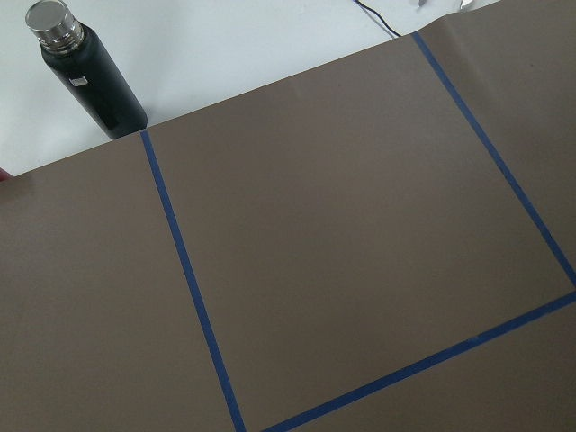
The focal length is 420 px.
In this picture, how far from the camera is the point at 394,175 (inches)?
It's about 20.5 in away.
How far from the camera would you say the point at 83,65 is (inches)?
The camera is 20.0 in from the point at 83,65.
Is the point at 45,256 farther from the camera than the point at 32,138, or is it the other way around?
The point at 32,138 is the more distant one.
How far does the camera sit from the point at 535,46 (inches)?
The camera is 22.8 in from the point at 535,46.
How far off is the point at 540,238 from whoever took this picture (inches)?
Maybe 19.1 in.
Depth reading at the point at 309,341 (inches)?
Roughly 18.0 in.
